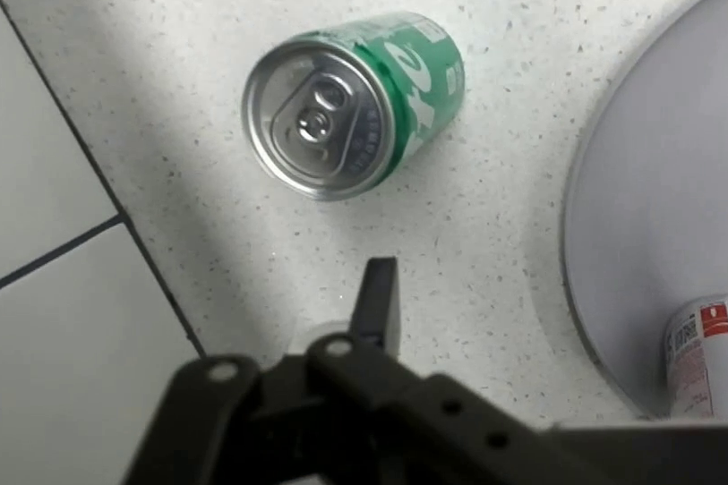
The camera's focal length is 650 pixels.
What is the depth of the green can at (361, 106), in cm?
20.6
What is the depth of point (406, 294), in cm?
35.5
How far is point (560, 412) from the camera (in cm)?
36.1
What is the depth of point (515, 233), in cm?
32.7
